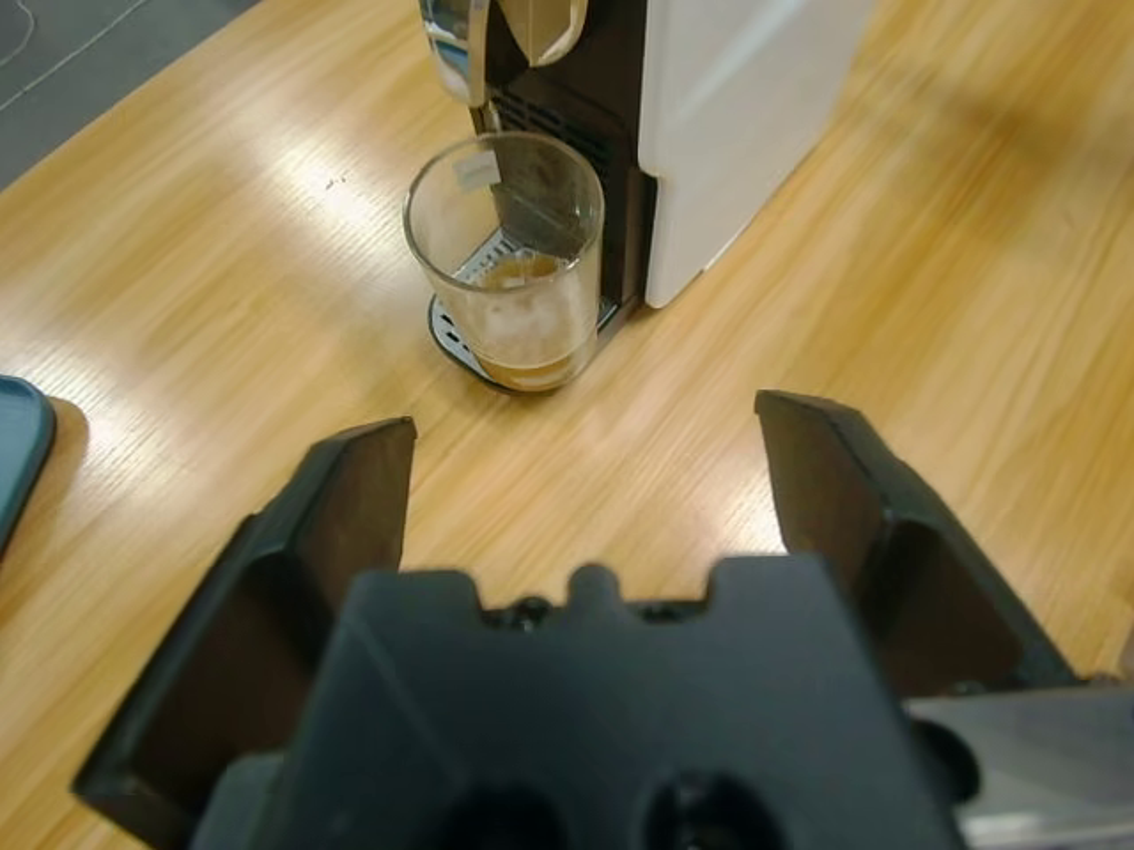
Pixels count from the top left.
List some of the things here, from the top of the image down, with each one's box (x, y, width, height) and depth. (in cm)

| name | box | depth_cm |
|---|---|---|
| white coffee machine | [420, 0, 452, 335] | 18.1 |
| clear glass cup | [404, 131, 200, 260] | 21.2 |
| blue tray | [0, 375, 55, 179] | 28.3 |

